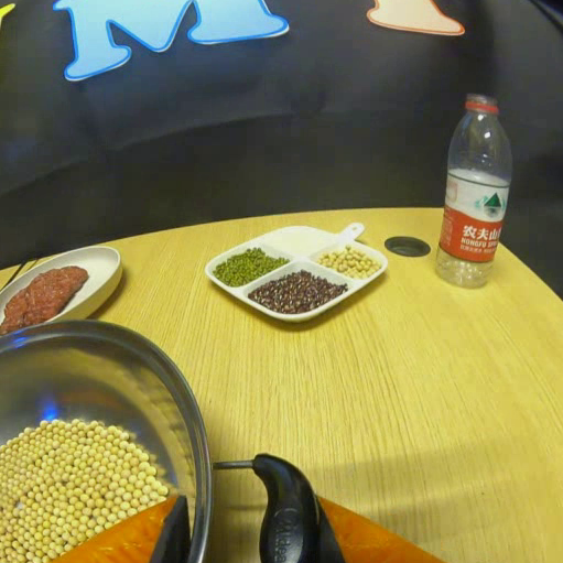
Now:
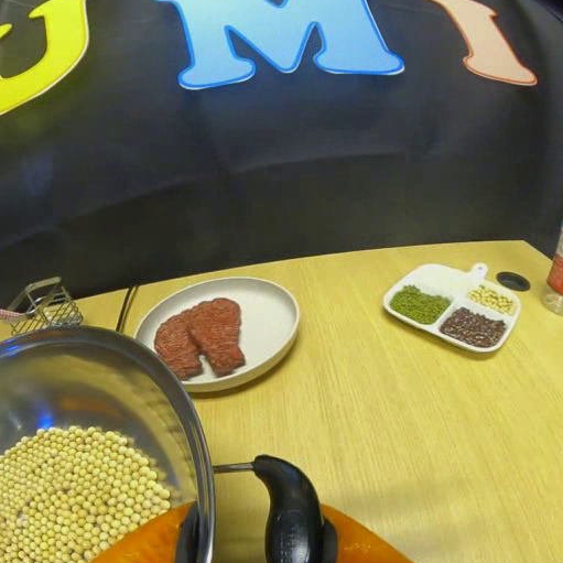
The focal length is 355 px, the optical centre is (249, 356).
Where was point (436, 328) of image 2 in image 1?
[245, 291]
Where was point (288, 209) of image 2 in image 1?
[164, 181]
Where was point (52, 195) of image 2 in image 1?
out of view
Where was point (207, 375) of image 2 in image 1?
hidden
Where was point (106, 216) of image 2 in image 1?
[13, 197]
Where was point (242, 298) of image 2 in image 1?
[93, 266]
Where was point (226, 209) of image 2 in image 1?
[108, 185]
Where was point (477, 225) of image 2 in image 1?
[389, 190]
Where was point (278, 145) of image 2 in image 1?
[150, 119]
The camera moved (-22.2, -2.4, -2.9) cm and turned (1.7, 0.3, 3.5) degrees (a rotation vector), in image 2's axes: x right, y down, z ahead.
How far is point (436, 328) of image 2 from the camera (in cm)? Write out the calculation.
In image 1: (245, 291)
Lens distortion: too large to triangulate
Depth by eye ~ 36.3 cm
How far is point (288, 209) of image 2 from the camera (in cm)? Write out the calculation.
In image 1: (164, 181)
Lens distortion: too large to triangulate
Depth by eye ~ 53.5 cm
